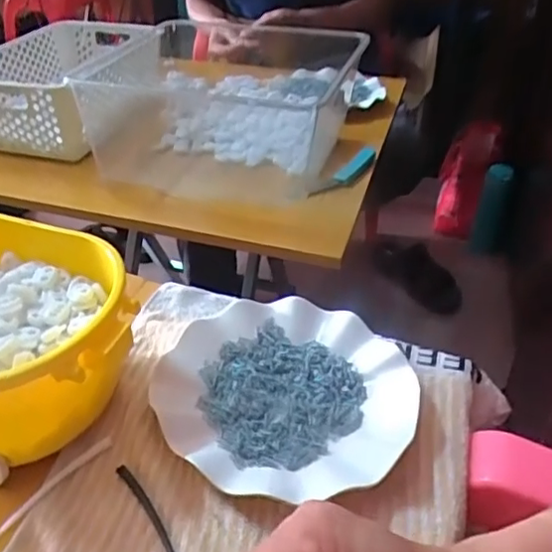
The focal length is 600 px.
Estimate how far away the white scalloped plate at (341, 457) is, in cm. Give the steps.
Edge pixels: (149, 400), (420, 400)
Real size ≈ 20.0 cm
Apparent size = 420 - 149 = 271 px
Distance from the camera = focal length · real size / apparent size = 600 · 20.0 / 271 = 44.3 cm
